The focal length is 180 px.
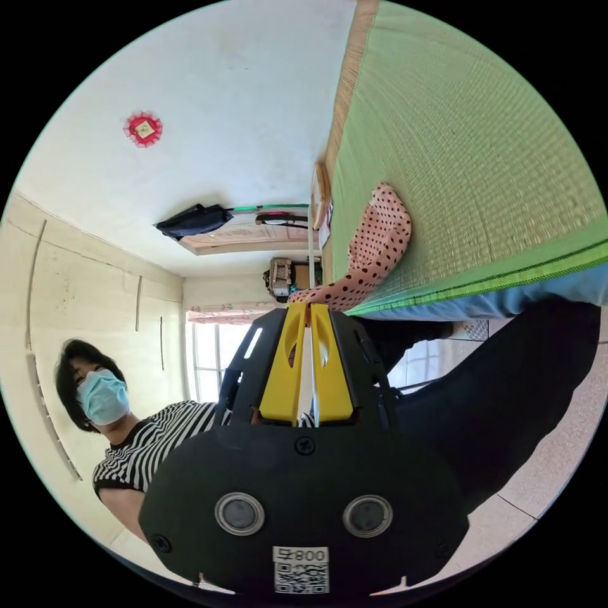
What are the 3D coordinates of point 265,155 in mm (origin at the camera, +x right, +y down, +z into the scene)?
(-270, -1029, 902)

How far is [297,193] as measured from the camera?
4.357 feet

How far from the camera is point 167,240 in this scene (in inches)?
73.53

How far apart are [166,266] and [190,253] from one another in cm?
97.2

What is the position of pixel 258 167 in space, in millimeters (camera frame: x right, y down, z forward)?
(-344, -1018, 1004)

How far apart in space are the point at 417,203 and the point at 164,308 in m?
3.983

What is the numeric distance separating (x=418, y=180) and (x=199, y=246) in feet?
9.196

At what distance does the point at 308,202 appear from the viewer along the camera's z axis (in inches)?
56.95

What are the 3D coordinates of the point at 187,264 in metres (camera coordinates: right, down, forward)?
(-2.120, -0.809, 2.706)

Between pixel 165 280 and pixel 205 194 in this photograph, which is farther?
pixel 165 280

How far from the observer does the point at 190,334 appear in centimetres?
340.1

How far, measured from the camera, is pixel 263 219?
5.082 feet

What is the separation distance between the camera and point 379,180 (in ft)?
1.153

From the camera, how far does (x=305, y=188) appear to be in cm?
126.4

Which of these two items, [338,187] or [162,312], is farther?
[162,312]

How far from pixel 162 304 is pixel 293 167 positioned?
337.1 cm

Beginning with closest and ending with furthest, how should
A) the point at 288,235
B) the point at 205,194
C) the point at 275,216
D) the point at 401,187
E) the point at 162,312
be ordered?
the point at 401,187, the point at 205,194, the point at 275,216, the point at 288,235, the point at 162,312

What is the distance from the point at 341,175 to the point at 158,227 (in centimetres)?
201.4

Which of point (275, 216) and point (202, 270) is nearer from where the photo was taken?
point (275, 216)

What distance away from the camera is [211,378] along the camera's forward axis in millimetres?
3401

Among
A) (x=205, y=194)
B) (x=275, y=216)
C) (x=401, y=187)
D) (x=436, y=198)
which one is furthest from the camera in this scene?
(x=275, y=216)

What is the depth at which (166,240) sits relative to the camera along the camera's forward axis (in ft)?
6.128

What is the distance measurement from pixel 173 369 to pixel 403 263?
13.592ft
